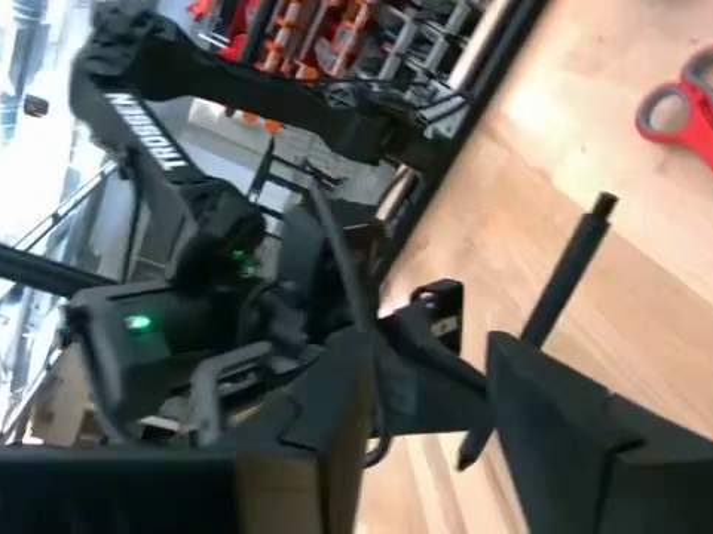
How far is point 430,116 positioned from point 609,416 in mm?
605

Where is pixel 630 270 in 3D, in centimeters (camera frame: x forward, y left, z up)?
(30.3, -17.9, -0.2)

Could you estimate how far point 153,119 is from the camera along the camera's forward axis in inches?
15.39

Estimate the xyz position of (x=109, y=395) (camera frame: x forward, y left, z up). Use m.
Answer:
(0.243, 0.122, -0.064)

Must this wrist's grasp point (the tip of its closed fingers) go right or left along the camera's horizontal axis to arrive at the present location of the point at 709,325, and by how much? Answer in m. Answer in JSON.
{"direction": "right", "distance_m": 0.171}

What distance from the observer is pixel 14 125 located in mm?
4059

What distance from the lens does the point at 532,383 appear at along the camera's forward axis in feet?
0.251

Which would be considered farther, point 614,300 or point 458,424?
point 614,300

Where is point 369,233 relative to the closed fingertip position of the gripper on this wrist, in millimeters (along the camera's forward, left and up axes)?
(155, 9, 37)

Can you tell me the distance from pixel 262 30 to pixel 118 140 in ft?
6.153

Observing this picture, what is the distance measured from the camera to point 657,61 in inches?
13.57

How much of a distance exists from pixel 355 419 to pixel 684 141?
0.309m

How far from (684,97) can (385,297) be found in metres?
0.438

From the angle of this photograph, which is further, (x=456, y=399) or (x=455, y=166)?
(x=455, y=166)

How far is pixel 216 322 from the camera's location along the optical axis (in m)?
0.283

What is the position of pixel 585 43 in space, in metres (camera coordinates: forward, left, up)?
(0.439, -0.216, 0.210)

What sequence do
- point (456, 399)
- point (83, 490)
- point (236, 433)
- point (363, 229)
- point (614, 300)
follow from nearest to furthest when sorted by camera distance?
point (83, 490)
point (236, 433)
point (456, 399)
point (363, 229)
point (614, 300)

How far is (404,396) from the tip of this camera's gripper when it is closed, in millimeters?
121

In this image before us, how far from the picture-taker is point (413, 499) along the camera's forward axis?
43.4 centimetres

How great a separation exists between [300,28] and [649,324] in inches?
81.04

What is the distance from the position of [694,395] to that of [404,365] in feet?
0.506

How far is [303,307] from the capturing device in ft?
0.842

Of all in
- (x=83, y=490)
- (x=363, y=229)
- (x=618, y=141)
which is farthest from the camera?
(x=618, y=141)

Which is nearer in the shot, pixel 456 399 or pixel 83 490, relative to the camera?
pixel 83 490

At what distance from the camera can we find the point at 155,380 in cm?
25.2

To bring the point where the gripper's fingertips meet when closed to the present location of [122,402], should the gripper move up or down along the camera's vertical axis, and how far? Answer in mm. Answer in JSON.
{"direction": "down", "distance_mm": 47}

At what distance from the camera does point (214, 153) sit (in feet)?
17.248
